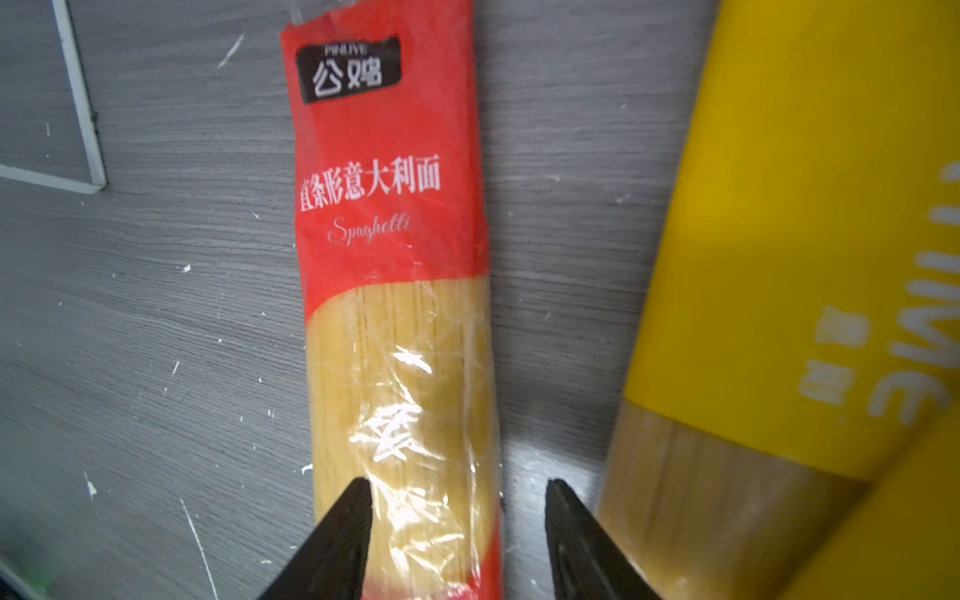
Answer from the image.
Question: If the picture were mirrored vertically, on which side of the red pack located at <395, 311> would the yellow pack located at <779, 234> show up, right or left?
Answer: right

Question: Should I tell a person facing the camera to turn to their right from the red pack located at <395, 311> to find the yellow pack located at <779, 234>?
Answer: no

